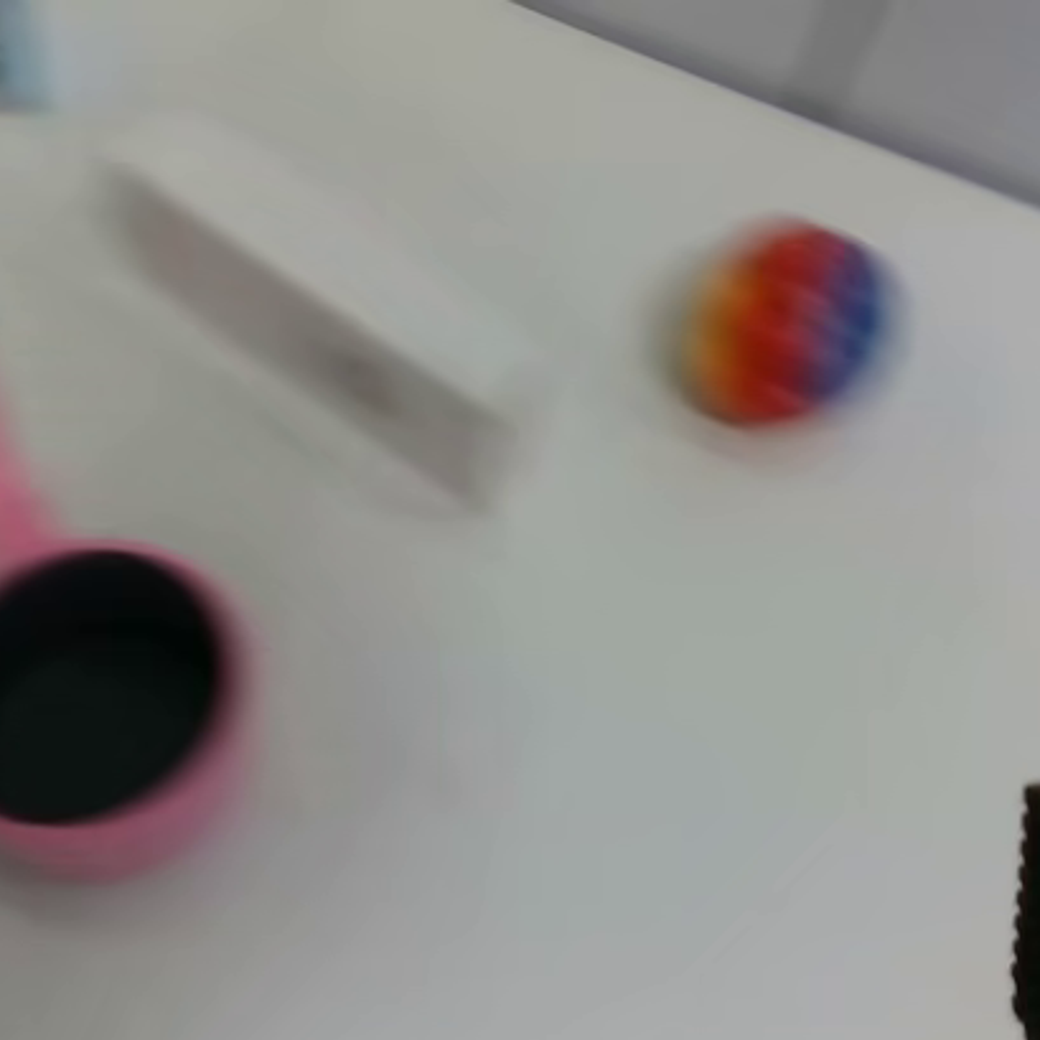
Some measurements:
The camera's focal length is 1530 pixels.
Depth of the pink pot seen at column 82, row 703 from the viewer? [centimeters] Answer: 43.1cm.
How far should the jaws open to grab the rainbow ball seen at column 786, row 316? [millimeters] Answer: 58mm.
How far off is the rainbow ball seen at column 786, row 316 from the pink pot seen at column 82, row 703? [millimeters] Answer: 236mm.
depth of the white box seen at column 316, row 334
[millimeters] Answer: 459mm.
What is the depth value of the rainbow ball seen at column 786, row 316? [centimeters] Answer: 46.5cm.
